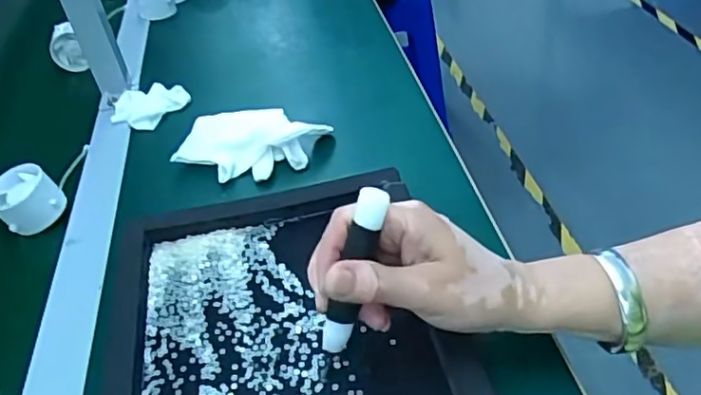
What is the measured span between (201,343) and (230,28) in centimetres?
50.0

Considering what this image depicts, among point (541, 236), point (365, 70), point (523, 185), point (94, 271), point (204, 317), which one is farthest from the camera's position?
point (523, 185)

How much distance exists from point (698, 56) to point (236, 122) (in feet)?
6.907

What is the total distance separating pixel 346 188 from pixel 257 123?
0.421 ft

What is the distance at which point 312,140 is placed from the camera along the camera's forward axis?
0.564 meters

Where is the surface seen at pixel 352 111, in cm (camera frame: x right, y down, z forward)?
(0.2, -8.7, 61.1)

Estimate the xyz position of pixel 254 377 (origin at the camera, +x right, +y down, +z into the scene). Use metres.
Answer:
(-0.058, 0.109, 0.364)

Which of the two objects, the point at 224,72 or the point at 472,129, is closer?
the point at 224,72

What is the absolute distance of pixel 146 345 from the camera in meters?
0.393

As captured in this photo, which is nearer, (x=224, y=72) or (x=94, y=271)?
(x=94, y=271)

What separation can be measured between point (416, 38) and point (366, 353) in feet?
4.807

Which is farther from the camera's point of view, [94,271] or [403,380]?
[94,271]

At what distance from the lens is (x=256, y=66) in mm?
705

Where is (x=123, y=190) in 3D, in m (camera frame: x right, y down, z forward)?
(-0.206, -0.006, 0.548)

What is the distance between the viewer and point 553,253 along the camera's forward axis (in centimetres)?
145.7

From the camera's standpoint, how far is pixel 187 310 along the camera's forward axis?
1.346 feet

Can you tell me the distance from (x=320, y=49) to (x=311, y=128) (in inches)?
7.84

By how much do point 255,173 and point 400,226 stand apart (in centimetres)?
24.1

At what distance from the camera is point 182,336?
39.5 cm

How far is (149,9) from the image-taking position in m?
0.825

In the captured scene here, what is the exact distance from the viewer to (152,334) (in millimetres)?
399

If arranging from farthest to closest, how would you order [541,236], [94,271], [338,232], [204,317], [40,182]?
[541,236]
[40,182]
[94,271]
[204,317]
[338,232]

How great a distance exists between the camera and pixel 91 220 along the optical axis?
50.7 cm
